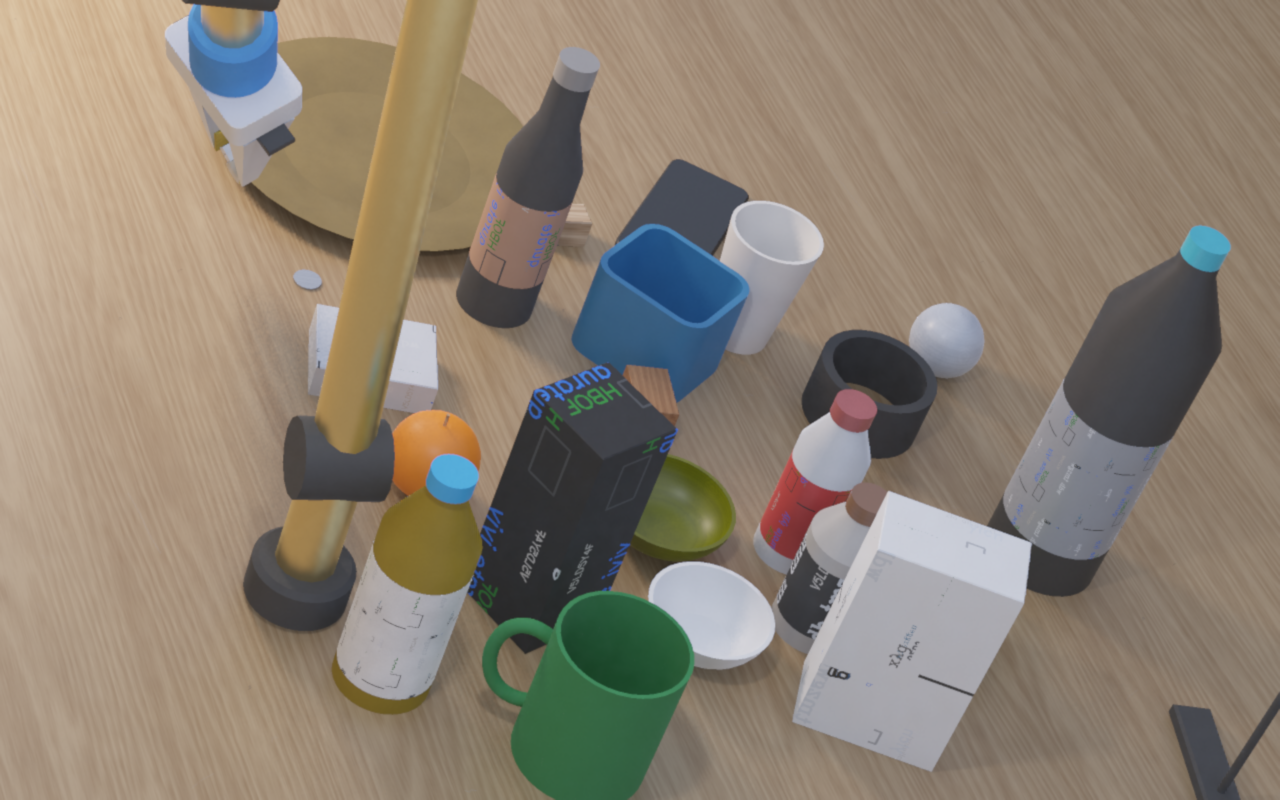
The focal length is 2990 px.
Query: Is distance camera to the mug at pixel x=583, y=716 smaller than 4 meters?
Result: Yes.
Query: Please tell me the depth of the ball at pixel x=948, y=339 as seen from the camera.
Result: 2.32 meters.
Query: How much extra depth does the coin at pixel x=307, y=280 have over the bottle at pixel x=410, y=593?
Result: 0.37 meters.
